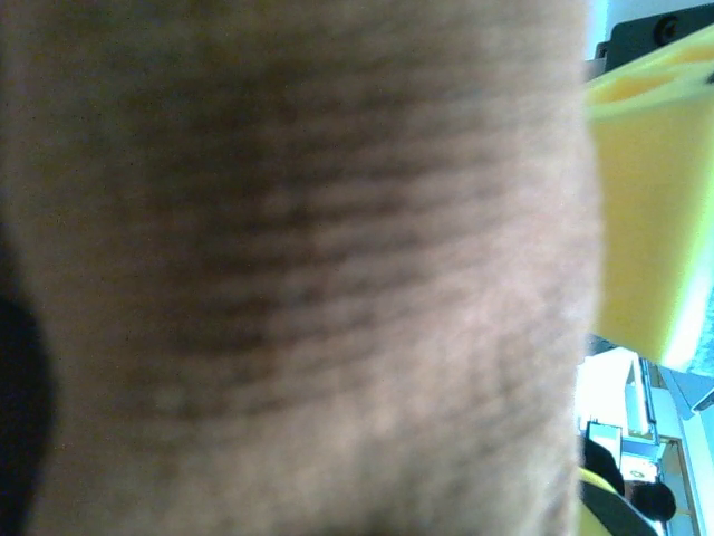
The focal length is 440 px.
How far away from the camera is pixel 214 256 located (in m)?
0.051

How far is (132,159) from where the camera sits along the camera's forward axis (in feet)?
0.166

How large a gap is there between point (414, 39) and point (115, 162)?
0.037 meters

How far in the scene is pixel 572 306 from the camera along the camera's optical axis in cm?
5.9

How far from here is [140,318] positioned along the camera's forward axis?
0.168 ft

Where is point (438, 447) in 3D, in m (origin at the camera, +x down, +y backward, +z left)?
(0.022, -0.055, -0.011)

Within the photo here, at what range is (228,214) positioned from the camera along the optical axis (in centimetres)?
5.1

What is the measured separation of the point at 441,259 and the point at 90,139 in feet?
0.143

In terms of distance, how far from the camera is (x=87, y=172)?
0.050 m

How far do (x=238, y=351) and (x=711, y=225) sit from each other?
0.192 feet

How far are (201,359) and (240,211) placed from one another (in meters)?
0.018

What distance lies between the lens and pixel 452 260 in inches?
2.11

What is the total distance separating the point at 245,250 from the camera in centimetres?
5.1

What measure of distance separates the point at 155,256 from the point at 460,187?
0.120ft

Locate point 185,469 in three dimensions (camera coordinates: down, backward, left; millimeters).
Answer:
(24, -52, 20)

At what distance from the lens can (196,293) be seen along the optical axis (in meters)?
0.051

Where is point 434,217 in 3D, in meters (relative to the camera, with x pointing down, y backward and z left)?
(-0.006, -0.052, -0.010)

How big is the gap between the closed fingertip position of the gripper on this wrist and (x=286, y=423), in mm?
45

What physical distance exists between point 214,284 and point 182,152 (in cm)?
1.6

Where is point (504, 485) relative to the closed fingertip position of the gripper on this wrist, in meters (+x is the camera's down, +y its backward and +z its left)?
(-0.007, 0.038, -0.019)
